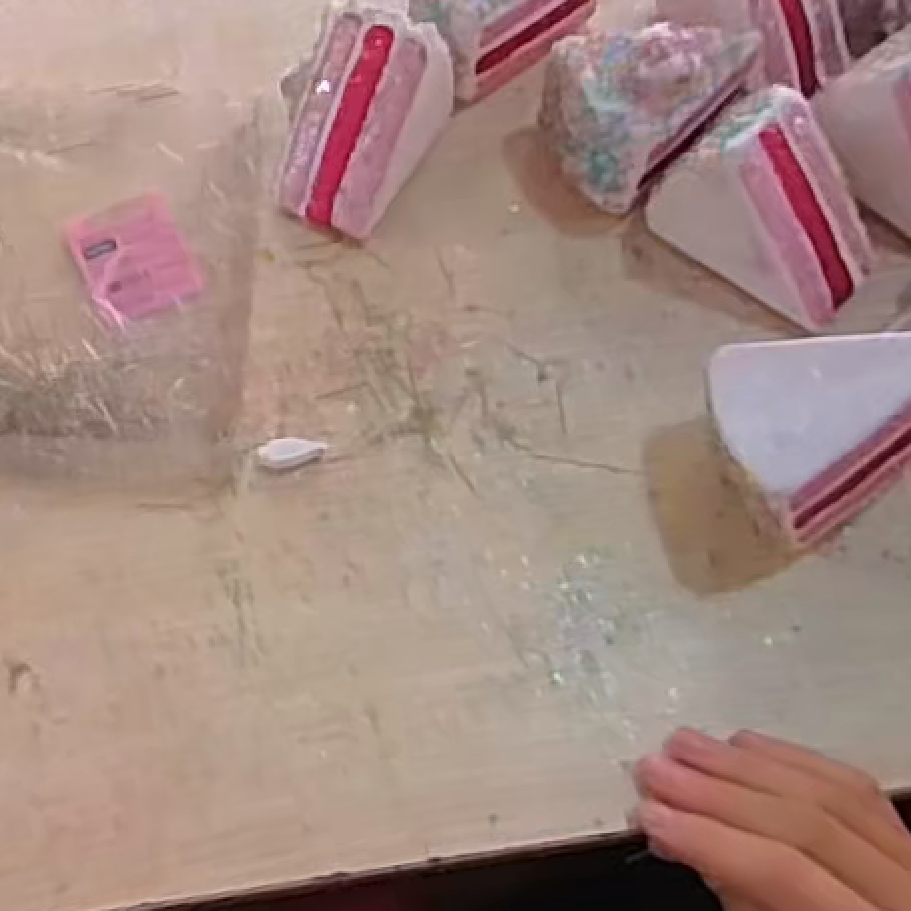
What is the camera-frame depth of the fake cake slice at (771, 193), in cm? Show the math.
Edges: (689, 145), (865, 281)
True size across the line of sight ≈ 9.0 cm
Apparent size = √((865 − 689)² + (281 − 145)²) = 222 px
Focal length ≈ 1120 px
Depth = focal length × true size / apparent size = 1120 × 9.0 / 222 = 45.4 cm
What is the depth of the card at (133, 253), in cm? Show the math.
Edges: (112, 207), (158, 316)
True size across the line of sight ≈ 5.0 cm
Apparent size = √((158 − 112)² + (316 − 207)²) = 118 px
Depth = focal length × true size / apparent size = 1120 × 5.0 / 118 = 47.5 cm
